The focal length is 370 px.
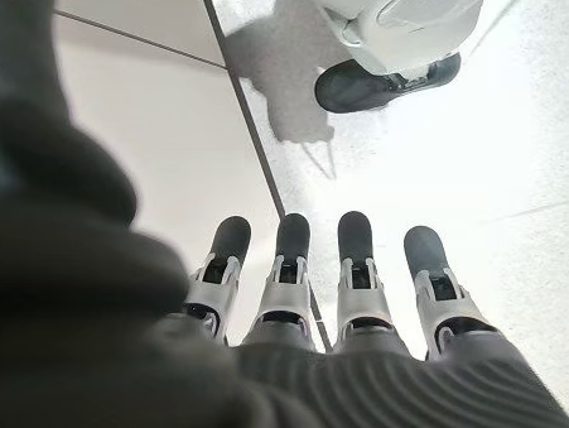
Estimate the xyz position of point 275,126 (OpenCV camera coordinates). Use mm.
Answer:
(-12, -120, 527)

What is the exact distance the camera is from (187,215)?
0.998 ft

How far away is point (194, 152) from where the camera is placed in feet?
1.143

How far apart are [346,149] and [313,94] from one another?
0.288ft

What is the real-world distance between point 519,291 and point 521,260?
44mm

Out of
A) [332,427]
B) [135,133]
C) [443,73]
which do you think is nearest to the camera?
[332,427]

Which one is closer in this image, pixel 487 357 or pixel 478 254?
pixel 487 357

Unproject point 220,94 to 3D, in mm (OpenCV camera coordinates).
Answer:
(-74, -138, 444)

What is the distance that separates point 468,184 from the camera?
0.512 metres

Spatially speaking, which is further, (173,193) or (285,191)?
(285,191)

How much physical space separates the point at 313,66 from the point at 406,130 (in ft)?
0.506

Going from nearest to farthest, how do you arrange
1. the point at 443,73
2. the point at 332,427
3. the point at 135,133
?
the point at 332,427
the point at 135,133
the point at 443,73

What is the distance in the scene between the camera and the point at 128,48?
29.8 cm

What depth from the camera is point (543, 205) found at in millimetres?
496

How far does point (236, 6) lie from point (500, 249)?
48.8cm

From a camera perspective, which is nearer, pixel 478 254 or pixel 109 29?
pixel 109 29

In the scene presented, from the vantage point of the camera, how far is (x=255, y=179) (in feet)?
1.561

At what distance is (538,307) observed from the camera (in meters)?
0.512

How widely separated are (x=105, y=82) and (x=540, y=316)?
59.1 cm

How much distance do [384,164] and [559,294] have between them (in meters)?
0.302

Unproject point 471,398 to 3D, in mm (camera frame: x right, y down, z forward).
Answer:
(31, 31, 60)

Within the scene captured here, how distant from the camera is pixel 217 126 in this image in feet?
1.354

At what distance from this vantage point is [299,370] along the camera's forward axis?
6.5 centimetres
